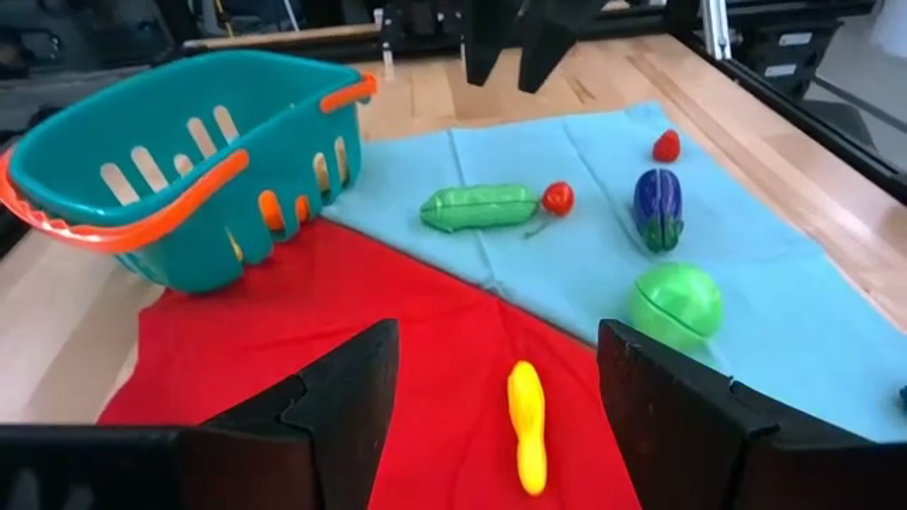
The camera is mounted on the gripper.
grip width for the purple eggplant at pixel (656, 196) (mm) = 31
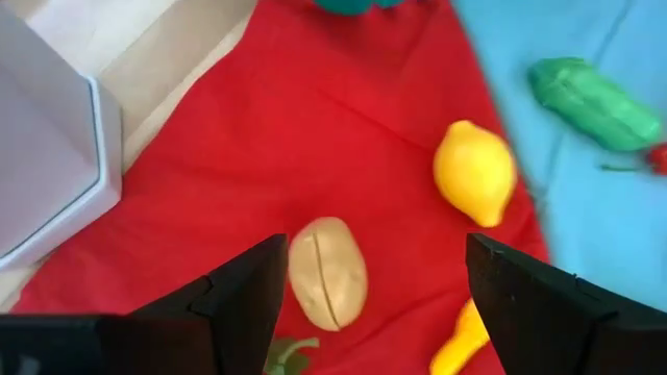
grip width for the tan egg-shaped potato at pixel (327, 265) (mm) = 37
